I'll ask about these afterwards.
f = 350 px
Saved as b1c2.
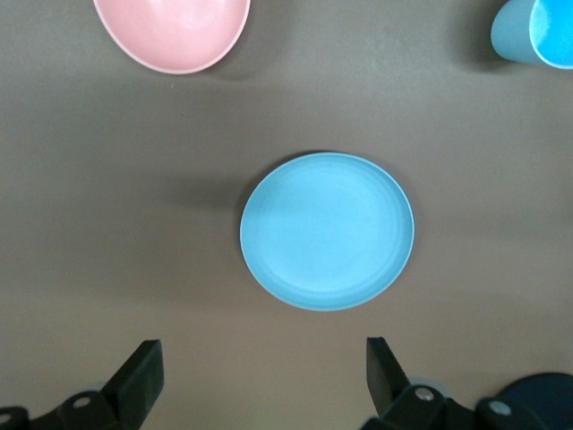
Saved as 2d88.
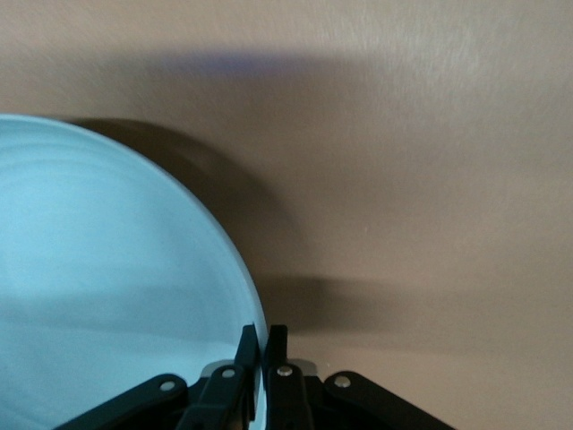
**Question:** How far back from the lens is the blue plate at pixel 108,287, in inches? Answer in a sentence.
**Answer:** From the look of it, the blue plate at pixel 108,287 is 6.4 in from the camera.

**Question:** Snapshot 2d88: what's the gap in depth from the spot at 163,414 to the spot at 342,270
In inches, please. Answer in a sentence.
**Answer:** Compared with the spot at 163,414, the spot at 342,270 is farther from the lens by 1.9 in.

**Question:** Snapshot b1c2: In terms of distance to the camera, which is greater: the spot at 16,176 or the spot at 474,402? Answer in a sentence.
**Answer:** Comparing the spot at 16,176 with the spot at 474,402, the object at greater depth is the spot at 474,402.

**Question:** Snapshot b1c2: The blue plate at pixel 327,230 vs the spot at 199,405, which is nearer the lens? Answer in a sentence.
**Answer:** Checking the blue plate at pixel 327,230 against the spot at 199,405, the one with less depth is the blue plate at pixel 327,230.

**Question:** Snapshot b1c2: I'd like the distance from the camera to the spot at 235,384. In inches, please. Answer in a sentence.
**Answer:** Seen from the camera, the spot at 235,384 lies at a depth of 20.0 in.

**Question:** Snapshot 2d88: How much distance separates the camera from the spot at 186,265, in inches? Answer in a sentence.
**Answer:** Seen from the camera, the spot at 186,265 lies at a depth of 6.1 in.

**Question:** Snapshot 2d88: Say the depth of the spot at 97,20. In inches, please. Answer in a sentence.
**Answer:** Along the camera's viewing axis, the spot at 97,20 is 4.8 in out.

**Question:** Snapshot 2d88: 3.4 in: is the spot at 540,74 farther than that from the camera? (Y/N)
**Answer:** Y

